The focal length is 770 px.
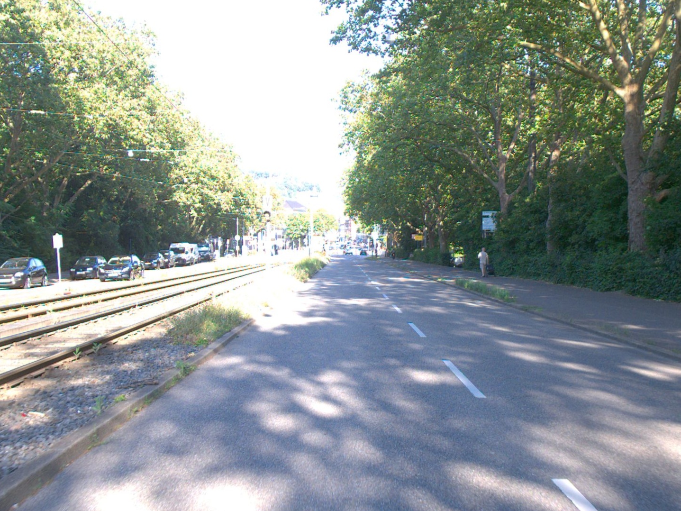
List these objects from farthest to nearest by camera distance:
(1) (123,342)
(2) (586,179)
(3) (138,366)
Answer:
(2) (586,179), (1) (123,342), (3) (138,366)

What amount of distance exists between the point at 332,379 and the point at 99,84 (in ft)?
149

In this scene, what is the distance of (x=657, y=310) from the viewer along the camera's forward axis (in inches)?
755

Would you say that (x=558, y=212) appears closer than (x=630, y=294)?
No

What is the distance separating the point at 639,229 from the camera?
83.7 ft

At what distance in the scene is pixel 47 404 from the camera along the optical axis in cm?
772

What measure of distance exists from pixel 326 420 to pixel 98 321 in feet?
36.2

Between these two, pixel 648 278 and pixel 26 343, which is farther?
pixel 648 278

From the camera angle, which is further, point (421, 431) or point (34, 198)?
point (34, 198)

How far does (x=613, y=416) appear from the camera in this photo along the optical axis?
24.7ft

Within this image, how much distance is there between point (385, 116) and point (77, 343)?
40.3 meters

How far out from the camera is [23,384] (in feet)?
29.1

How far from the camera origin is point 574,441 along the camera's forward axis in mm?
6568

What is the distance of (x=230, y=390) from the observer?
8664 millimetres

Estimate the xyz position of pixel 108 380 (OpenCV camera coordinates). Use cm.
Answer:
(-273, 140, 907)

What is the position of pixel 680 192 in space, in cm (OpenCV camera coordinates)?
(1100, -195, 2458)

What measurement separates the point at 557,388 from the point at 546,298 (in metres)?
16.3

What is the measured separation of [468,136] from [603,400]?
4604 cm

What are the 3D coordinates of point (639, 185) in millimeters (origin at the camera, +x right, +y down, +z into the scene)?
(10037, -2249, 25482)

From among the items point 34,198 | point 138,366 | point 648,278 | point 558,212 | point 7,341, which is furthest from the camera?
point 34,198

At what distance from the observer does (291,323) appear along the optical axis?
17.0 metres

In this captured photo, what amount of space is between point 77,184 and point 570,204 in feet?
168

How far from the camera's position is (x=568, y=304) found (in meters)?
22.5
